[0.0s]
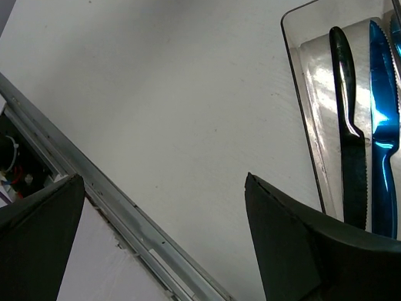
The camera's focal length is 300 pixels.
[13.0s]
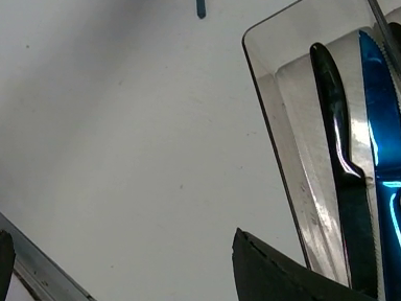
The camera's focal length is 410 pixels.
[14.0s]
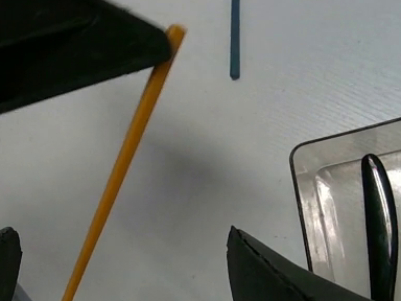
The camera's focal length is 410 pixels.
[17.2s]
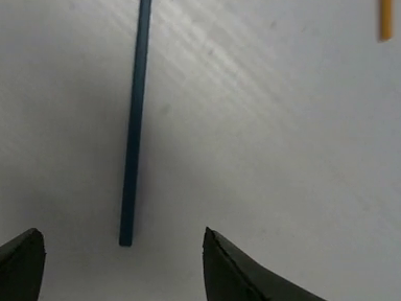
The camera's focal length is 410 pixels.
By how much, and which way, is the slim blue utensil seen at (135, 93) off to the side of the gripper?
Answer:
3 millimeters right.
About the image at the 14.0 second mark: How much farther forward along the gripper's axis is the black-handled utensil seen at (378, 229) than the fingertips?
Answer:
63 millimeters.
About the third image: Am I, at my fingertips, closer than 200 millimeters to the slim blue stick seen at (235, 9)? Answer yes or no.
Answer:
No.
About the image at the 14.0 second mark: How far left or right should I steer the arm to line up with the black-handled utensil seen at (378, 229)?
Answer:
155 millimeters right.
